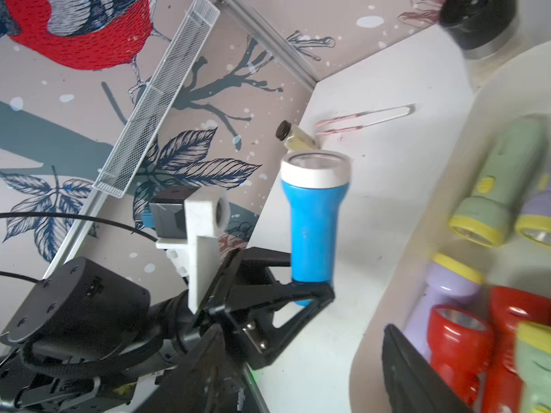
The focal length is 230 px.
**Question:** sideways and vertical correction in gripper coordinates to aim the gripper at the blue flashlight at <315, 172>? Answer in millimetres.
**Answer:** Right 6 millimetres and up 41 millimetres

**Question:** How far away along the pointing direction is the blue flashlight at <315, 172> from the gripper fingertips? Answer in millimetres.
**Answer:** 72 millimetres

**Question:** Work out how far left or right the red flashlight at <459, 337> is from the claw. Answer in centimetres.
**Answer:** Right 12.1 centimetres

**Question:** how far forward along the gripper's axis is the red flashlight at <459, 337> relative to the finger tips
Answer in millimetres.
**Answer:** 56 millimetres

